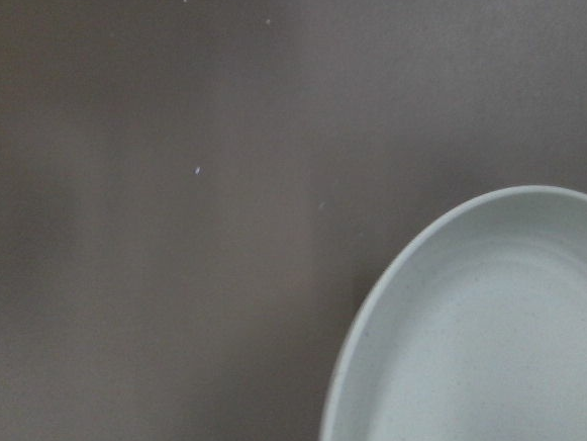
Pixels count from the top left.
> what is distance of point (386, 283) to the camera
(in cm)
17.2 centimetres
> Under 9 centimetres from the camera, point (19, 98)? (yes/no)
No
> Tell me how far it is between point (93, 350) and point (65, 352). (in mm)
11 millimetres
